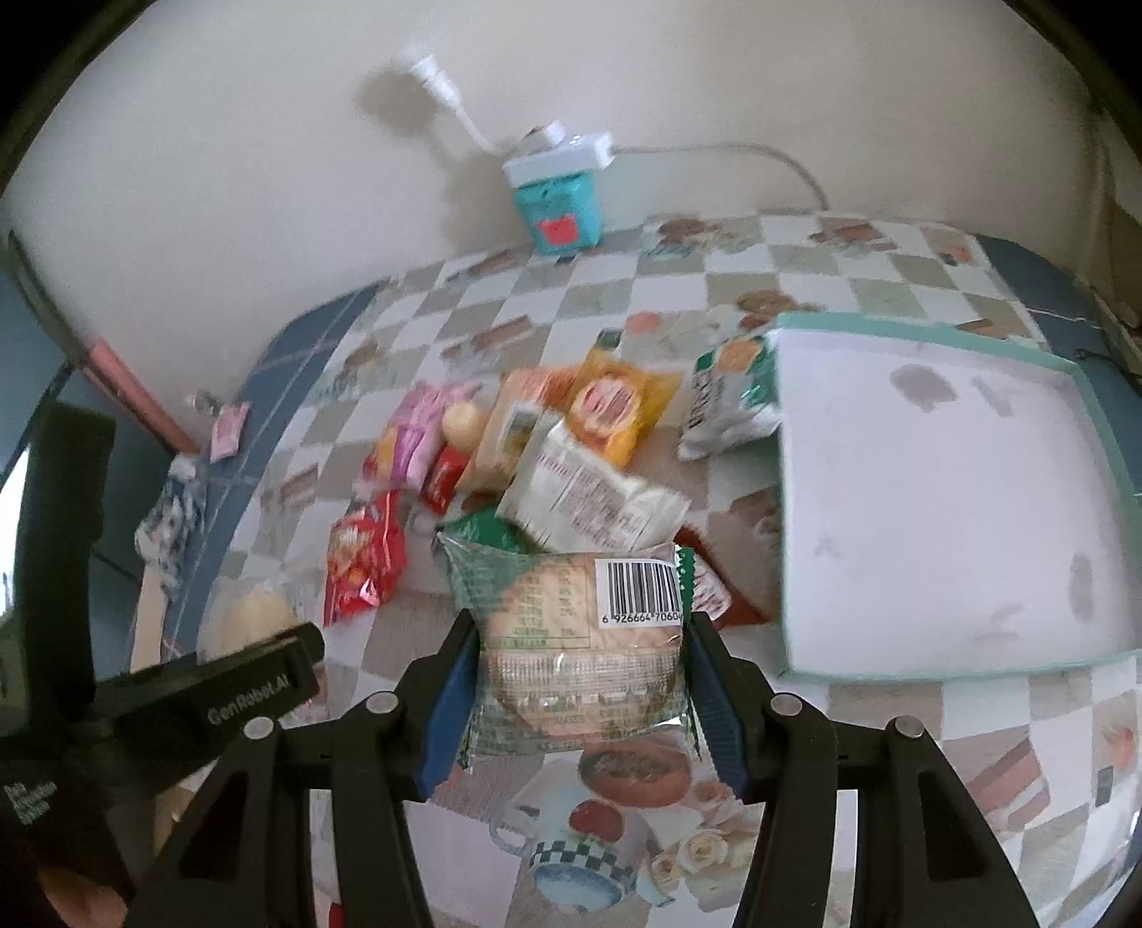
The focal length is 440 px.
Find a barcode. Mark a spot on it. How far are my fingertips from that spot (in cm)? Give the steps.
Where the fingertips would meet: pixel (582, 624), depth ≈ 12.9 cm
Barcode: pixel (640, 594), depth ≈ 10.8 cm
Ahead = object depth - fingertip depth = 10.8 - 12.9 = -2.1 cm
Right of the fingertips ≈ 1.4 cm
Down from the fingertips ≈ -1.4 cm
Distance = √(ahead² + right² + down²) = √((-2.1)² + 1.4² + (-1.4)²) = 2.9 cm
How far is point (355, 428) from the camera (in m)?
0.374
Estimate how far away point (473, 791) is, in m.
0.187
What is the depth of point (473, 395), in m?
0.324
